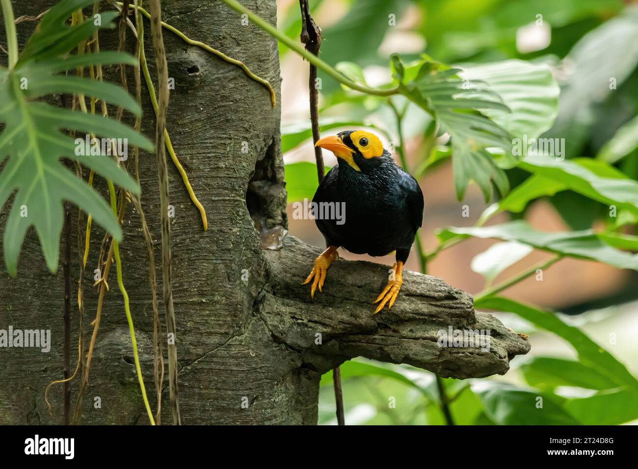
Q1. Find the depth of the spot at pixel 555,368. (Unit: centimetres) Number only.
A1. 131.5

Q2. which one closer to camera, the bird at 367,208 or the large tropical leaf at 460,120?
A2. large tropical leaf

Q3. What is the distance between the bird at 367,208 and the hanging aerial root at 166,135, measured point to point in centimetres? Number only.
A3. 24.9

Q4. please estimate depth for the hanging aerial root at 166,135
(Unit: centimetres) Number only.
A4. 93.0

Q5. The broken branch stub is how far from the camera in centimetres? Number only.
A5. 101.5

